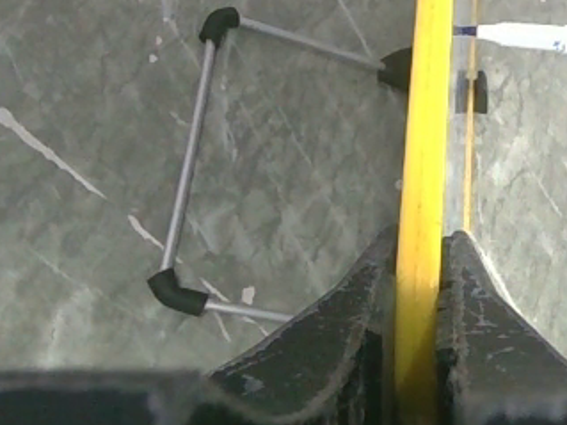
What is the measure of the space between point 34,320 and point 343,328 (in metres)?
0.251

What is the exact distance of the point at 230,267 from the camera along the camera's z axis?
0.368 meters

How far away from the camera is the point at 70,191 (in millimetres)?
348

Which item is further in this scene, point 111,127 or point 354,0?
point 354,0

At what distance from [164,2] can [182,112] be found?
0.194 feet

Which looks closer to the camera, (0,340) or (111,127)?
(0,340)

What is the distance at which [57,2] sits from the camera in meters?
0.371

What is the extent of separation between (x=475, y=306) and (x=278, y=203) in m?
0.287

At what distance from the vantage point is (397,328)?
4.16 inches

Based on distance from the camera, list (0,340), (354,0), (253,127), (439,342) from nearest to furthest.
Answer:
(439,342)
(0,340)
(253,127)
(354,0)

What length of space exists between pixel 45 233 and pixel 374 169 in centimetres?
16.8

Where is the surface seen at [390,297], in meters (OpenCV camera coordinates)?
(0.016, 0.012, 0.111)

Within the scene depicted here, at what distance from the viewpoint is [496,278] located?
438mm

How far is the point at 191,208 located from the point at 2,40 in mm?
106

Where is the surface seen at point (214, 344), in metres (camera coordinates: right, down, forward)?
(-0.028, 0.057, 0.355)

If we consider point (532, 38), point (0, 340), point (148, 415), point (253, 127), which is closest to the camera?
point (148, 415)

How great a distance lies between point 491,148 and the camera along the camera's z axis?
47.0 centimetres

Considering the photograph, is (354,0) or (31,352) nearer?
(31,352)

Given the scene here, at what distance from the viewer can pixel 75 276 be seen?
338mm

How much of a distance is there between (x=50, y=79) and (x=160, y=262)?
93 mm

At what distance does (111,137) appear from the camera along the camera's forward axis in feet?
1.191

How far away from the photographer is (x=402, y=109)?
44.4 centimetres

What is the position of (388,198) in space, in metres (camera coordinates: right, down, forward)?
(0.058, -0.008, 0.419)
